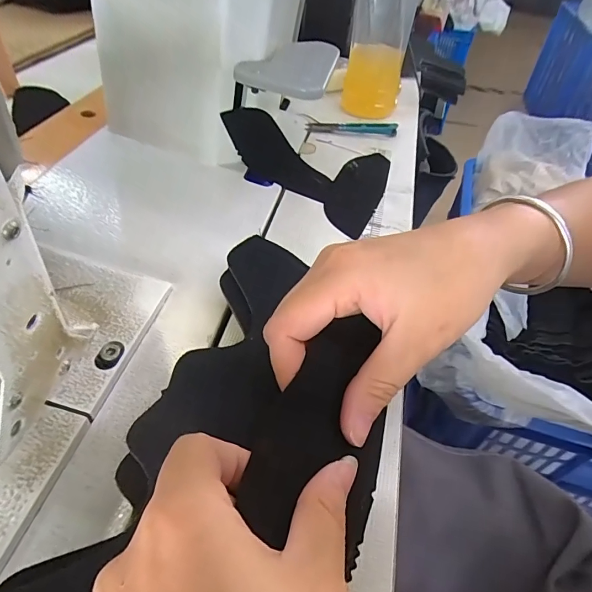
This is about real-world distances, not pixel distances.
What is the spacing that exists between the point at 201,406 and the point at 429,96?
77.3cm

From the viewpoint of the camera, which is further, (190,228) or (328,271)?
(190,228)

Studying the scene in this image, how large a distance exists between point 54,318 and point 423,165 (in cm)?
43.0

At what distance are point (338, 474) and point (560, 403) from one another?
35.8cm

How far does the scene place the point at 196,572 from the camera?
9.7 centimetres

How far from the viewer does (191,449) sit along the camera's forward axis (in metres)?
0.136

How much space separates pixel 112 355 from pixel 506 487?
1.092 ft

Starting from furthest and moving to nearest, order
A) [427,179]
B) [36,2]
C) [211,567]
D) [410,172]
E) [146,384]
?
1. [36,2]
2. [427,179]
3. [410,172]
4. [146,384]
5. [211,567]

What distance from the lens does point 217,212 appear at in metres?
0.337

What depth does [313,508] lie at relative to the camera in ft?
0.456

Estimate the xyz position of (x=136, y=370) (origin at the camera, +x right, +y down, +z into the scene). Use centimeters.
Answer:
(-9.0, 4.2, 23.1)

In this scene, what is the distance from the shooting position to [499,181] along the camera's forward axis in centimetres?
74.3

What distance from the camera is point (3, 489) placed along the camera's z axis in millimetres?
174

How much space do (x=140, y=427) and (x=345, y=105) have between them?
45.1 centimetres

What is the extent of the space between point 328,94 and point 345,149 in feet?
0.483

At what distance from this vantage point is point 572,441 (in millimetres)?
424

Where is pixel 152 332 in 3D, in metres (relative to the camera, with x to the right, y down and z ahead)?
(-0.088, 0.022, 0.250)

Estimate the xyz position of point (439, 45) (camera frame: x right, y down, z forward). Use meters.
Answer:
(0.704, -1.228, 1.992)

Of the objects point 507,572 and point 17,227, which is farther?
point 507,572

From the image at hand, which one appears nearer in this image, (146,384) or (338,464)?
(338,464)

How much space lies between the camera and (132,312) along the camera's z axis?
245 millimetres

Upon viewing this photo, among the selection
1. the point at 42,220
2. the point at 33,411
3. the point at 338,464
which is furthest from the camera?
the point at 42,220

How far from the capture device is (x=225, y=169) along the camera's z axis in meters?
0.377
